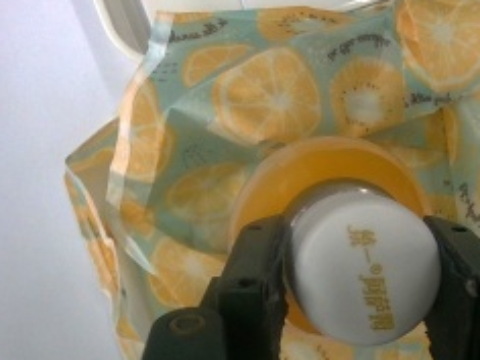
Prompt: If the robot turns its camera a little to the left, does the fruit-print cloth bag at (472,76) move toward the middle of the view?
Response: No.

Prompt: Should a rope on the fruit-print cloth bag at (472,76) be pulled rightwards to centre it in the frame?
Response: No.

